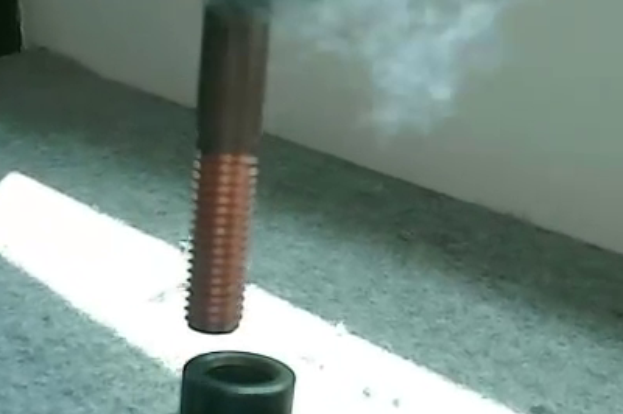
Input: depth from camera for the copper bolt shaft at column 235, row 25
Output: Around 9.3 centimetres.
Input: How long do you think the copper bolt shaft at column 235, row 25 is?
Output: Around 4.6 centimetres.
